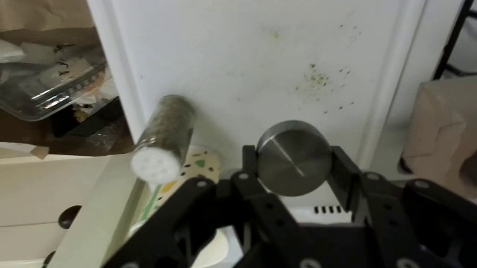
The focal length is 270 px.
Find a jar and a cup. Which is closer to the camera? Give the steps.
Jar: at (167, 128), depth ≈ 23.4 cm
Cup: at (201, 163), depth ≈ 29.6 cm
Compare the depths: 23.4 < 29.6
Closer: jar
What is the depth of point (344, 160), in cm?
14.4
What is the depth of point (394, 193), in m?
0.12
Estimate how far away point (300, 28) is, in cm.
24.3
